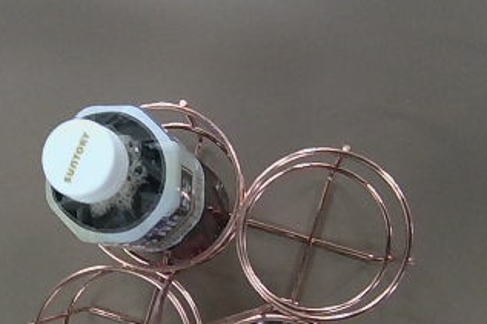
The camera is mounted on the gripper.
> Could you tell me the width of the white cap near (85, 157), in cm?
3.8 centimetres
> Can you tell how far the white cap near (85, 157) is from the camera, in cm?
30.1 centimetres
